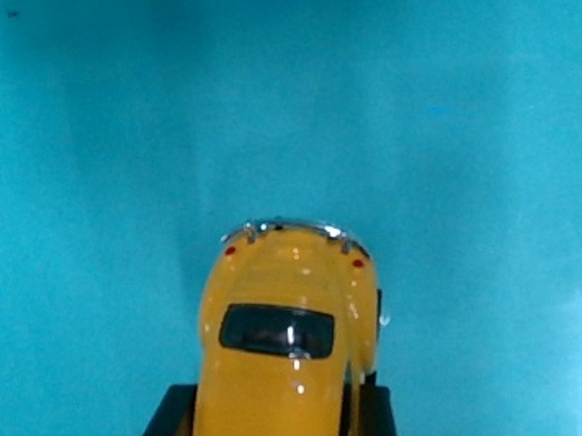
<question>Given pixel (571,92) and pixel (159,361), return the one closer to the camera.</question>
<answer>pixel (571,92)</answer>
<question>Could you check which is nearer to the camera, the car at (277,404) or pixel (344,57)?</question>
<answer>the car at (277,404)</answer>
<question>What's the camera depth reading for pixel (44,36)?</question>
<answer>approx. 19.2 cm</answer>
